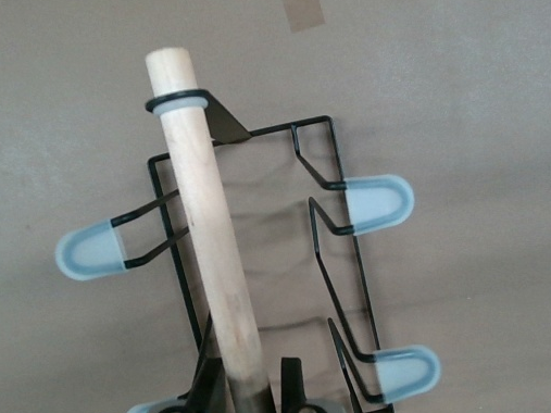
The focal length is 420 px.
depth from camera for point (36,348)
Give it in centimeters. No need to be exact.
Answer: 32 centimeters from the camera.
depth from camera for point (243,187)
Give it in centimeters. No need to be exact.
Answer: It's about 30 centimeters away.
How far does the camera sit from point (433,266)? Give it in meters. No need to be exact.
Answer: About 0.30 meters.
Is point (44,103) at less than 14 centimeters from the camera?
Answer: nope
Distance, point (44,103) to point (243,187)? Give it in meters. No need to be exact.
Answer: It comes to 0.15 meters.
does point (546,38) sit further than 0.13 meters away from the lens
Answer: yep
